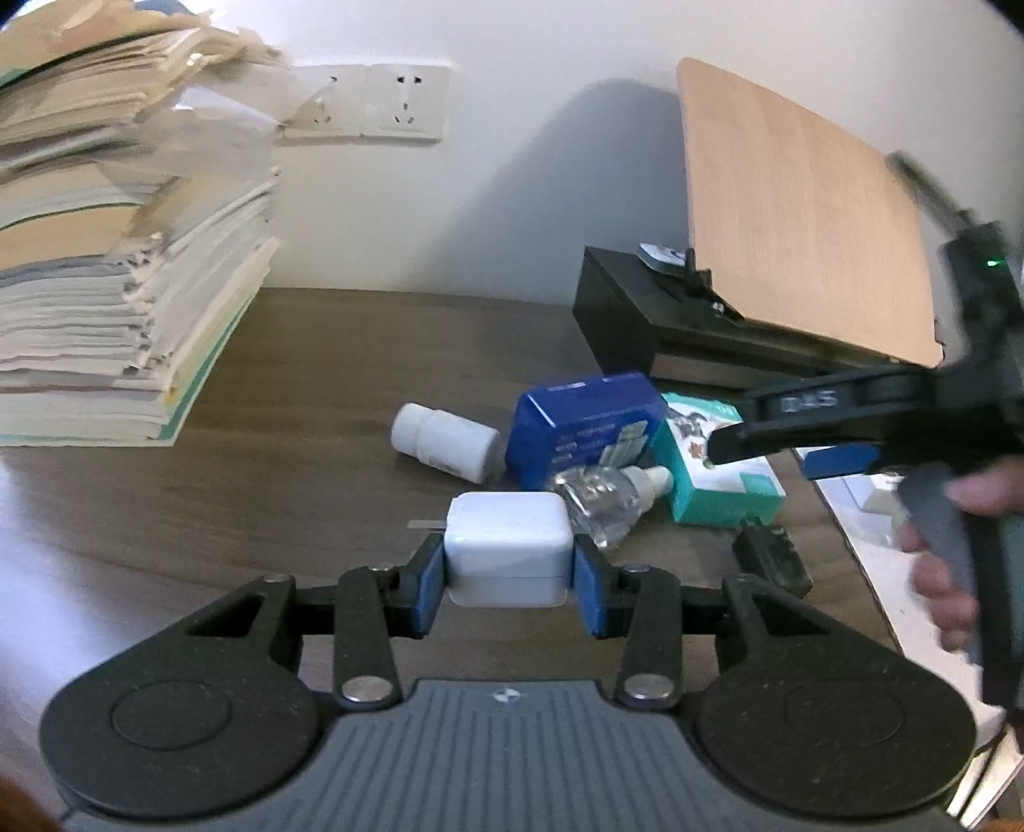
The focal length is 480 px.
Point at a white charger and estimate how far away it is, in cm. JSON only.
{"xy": [506, 541], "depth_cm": 12.4}
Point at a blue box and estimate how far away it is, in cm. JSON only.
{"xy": [602, 420], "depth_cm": 25.0}
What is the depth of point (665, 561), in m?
0.246
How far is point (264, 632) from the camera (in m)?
0.070
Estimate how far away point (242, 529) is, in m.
0.218
